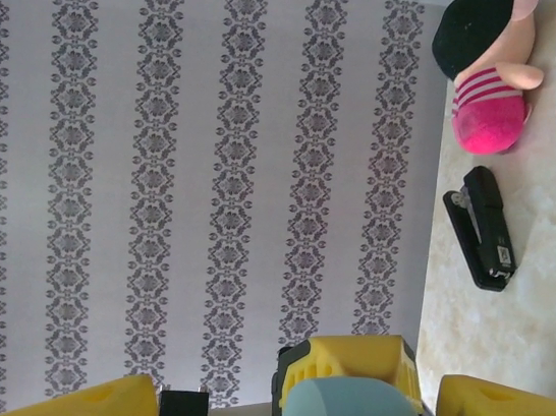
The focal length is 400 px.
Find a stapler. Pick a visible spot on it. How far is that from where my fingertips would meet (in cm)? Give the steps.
Where the fingertips would meet: at (297, 395), depth ≈ 9.3 cm
Stapler: at (474, 206), depth ≈ 48.5 cm
Ahead = object depth − fingertip depth = 48.5 − 9.3 = 39.2 cm
Right of the fingertips ≈ 21.8 cm
Down from the fingertips ≈ -8.1 cm
Distance = √(ahead² + right² + down²) = √(39.2² + 21.8² + (-8.1)²) = 45.6 cm
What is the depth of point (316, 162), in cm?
69.9
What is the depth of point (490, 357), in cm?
47.4
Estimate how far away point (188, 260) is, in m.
0.70
